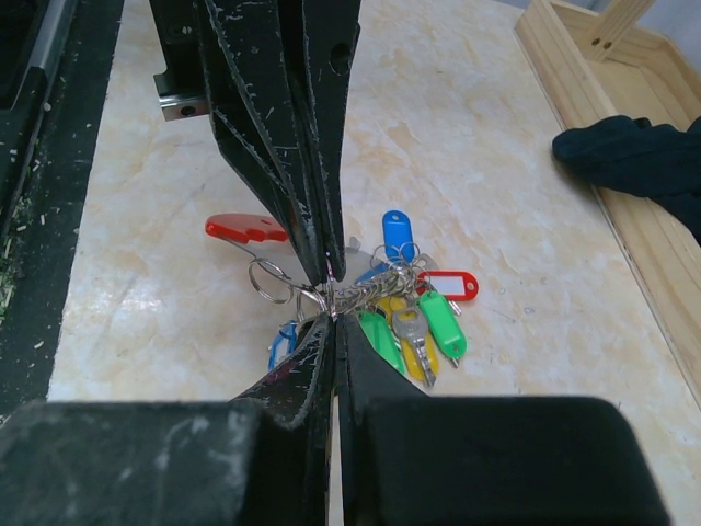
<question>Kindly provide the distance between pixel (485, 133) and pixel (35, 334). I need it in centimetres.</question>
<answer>41.2cm</answer>
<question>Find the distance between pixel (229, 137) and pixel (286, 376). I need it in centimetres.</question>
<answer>12.2cm</answer>
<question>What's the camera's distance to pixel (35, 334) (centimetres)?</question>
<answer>23.2cm</answer>
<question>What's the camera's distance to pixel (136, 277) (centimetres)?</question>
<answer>25.0cm</answer>
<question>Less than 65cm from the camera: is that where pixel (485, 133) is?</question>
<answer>yes</answer>
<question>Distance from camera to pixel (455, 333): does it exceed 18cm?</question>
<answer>yes</answer>
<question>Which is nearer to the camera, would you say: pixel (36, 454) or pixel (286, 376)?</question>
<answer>pixel (36, 454)</answer>
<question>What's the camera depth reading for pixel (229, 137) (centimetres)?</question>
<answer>17.8cm</answer>
